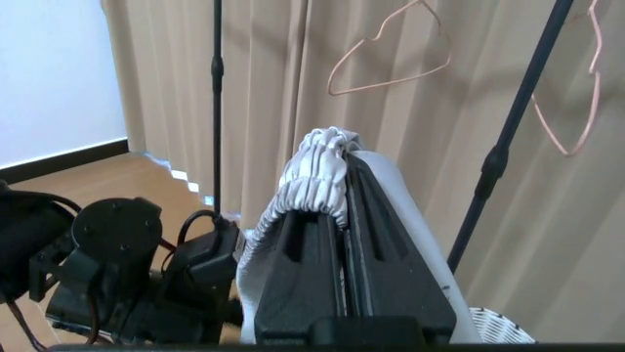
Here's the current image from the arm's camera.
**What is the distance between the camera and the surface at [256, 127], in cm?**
107.5 cm

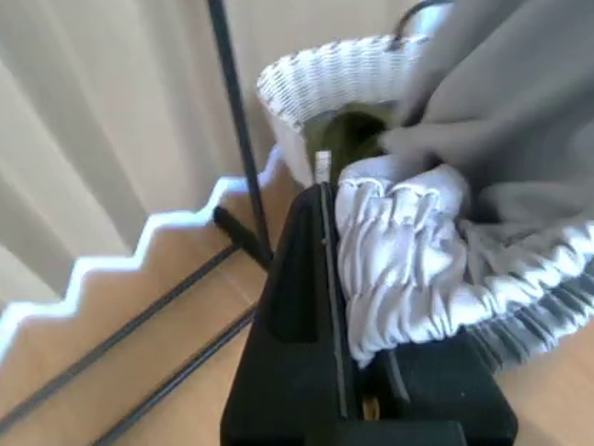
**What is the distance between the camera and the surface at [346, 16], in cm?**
103.3 cm

